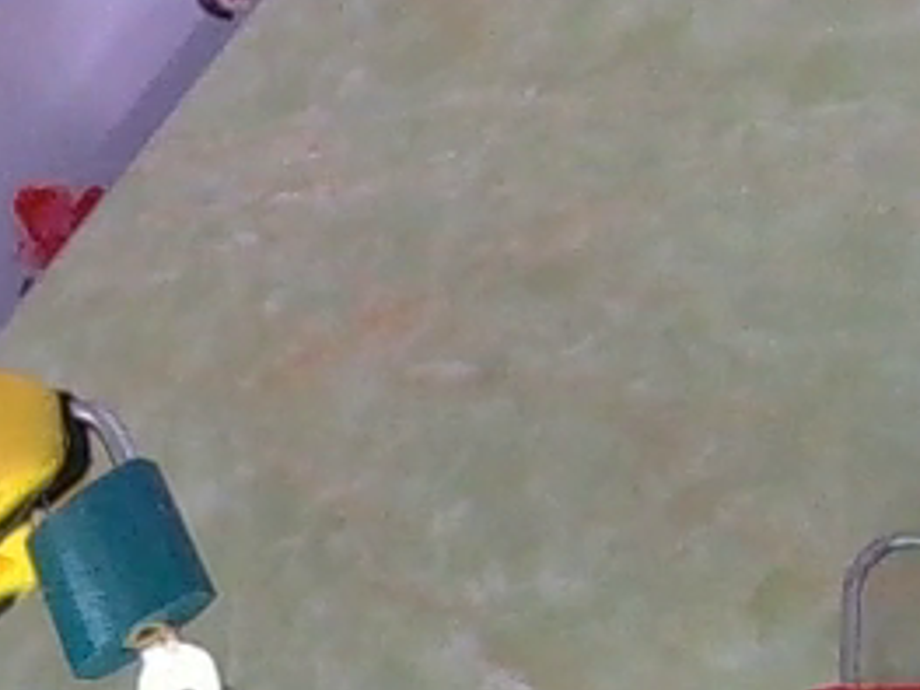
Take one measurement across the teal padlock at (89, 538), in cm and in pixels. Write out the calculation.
Physical span ≈ 2.5 cm
Endpoints: (34, 564), (173, 500)
Apparent span = √((173 - 34)² + (564 - 500)²) = 153 px
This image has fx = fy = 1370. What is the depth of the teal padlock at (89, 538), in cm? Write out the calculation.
Distance = focal length × physical span / apparent span = 1370 × 2.5 / 153 = 22.4 cm
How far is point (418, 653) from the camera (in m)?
0.39
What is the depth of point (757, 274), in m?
0.40
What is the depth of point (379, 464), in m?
0.45
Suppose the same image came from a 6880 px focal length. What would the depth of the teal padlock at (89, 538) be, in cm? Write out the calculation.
Distance = focal length × physical span / apparent span = 6880 × 2.5 / 153 = 112.4 cm
